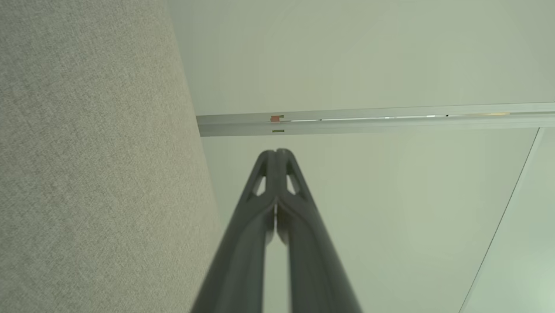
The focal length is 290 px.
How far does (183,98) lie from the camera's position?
15.61 inches

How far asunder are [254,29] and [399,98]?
0.330m

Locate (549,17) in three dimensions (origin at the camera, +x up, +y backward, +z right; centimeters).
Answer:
(26.6, -53.4, 52.4)

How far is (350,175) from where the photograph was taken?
744 millimetres

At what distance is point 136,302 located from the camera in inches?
10.83

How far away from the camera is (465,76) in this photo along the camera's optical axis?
574 millimetres

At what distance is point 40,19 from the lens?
16.2 centimetres

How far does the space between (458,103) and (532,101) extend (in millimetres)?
168

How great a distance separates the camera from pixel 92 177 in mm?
211

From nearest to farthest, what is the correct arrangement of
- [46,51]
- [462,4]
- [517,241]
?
[46,51] → [462,4] → [517,241]

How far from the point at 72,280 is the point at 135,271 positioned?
81 millimetres

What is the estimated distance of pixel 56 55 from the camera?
175 mm

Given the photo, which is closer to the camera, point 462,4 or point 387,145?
point 462,4

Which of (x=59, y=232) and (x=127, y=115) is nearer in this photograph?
(x=59, y=232)

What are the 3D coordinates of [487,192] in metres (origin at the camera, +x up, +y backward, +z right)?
(-0.096, -0.774, 0.559)

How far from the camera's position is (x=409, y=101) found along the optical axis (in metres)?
0.608

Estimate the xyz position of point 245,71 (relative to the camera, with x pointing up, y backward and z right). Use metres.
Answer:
(0.179, -0.597, -0.067)

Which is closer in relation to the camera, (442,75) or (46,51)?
(46,51)

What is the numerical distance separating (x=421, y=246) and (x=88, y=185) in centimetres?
91.4

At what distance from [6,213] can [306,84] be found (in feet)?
1.714

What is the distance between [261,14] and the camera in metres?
0.534

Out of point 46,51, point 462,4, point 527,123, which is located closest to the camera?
point 46,51

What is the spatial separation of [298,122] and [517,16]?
1.517 ft
